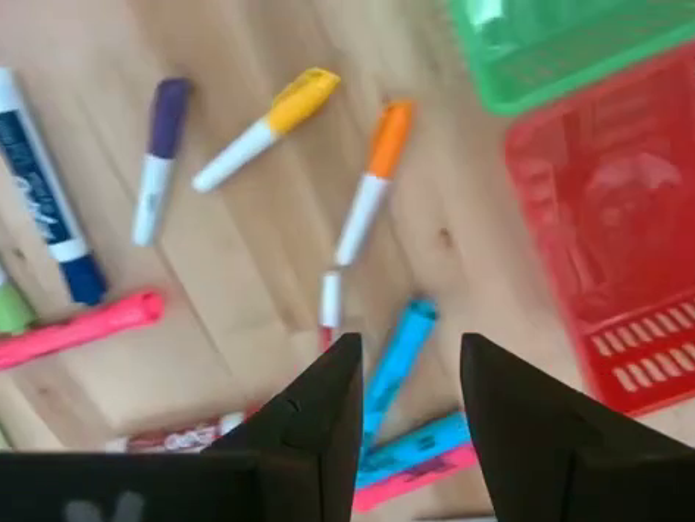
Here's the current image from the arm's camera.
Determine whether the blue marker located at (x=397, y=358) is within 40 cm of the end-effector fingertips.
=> Yes
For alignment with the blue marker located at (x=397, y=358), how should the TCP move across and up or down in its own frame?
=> Right 0.7 cm and down 8.4 cm
